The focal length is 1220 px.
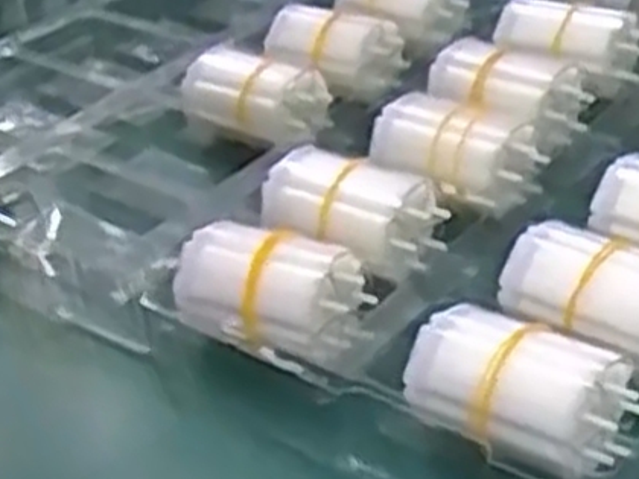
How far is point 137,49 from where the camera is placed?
0.651m

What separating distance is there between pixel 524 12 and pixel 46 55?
24.0 centimetres

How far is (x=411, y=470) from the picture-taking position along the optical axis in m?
0.367

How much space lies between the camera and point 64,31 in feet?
2.029

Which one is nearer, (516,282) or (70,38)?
(516,282)

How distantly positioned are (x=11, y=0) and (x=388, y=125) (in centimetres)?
31.9

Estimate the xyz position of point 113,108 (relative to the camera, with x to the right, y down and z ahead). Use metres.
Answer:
(-0.096, -0.061, 0.567)

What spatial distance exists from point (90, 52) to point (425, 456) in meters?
0.353

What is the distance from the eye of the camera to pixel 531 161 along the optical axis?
47.2 cm

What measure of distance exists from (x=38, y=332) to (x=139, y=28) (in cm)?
24.5

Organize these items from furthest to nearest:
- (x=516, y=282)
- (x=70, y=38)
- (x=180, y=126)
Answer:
(x=70, y=38), (x=180, y=126), (x=516, y=282)

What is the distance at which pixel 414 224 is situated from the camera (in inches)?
17.14

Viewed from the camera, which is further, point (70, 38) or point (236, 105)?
point (70, 38)

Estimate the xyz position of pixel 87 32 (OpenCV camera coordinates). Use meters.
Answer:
(-0.121, -0.108, 0.634)

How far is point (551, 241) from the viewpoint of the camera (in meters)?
0.402

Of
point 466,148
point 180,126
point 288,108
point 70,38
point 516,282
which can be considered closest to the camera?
point 516,282

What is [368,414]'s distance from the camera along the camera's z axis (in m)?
0.386

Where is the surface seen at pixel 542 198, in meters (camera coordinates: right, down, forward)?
(0.085, -0.016, 0.465)

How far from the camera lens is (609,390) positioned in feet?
1.117

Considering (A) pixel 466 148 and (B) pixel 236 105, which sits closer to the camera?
(A) pixel 466 148

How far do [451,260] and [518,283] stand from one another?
0.050m

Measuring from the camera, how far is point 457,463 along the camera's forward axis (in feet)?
1.209
